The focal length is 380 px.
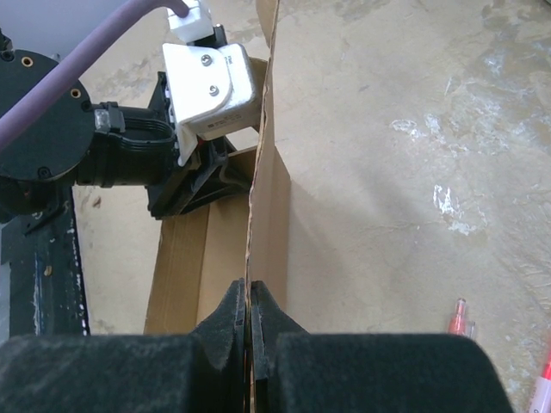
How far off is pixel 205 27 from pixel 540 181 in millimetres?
248

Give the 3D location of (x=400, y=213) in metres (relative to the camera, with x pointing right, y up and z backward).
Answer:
(0.099, -0.006, -0.302)

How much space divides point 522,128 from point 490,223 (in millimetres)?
81

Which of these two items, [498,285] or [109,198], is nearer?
[498,285]

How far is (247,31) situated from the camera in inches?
18.93

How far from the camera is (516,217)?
26.8 cm

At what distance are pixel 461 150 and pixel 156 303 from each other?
0.908ft

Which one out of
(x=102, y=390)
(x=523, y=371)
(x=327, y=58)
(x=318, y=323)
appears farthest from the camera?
(x=327, y=58)

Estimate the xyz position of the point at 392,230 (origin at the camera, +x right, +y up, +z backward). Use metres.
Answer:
(0.091, -0.019, -0.299)

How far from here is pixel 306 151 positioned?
36.4 centimetres

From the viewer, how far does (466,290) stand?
0.26m

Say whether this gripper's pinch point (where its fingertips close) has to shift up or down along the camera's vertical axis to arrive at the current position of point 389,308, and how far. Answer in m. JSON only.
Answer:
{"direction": "down", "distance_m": 0.046}

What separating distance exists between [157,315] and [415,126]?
0.27 meters

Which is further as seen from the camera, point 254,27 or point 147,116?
point 254,27

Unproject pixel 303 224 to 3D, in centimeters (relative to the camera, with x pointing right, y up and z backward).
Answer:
(2.4, -1.6, -33.3)

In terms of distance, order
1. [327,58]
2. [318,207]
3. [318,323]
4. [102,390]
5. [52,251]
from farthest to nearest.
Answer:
[52,251], [327,58], [318,207], [318,323], [102,390]

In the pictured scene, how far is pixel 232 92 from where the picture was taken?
19.7cm

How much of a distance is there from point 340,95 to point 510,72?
142 millimetres

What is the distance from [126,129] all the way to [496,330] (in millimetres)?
271

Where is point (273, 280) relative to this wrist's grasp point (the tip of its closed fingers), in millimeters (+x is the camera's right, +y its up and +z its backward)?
(8, -29, -142)

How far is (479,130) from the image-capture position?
30.5cm

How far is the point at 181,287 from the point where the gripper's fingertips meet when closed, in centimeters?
20.0

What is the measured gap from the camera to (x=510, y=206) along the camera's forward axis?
0.894 feet

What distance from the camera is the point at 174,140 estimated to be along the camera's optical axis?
244 millimetres

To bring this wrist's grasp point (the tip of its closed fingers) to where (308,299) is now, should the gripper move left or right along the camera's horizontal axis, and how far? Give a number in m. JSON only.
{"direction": "right", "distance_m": 0.037}

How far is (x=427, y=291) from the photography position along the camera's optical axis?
0.888ft

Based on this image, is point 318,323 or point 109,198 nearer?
point 318,323
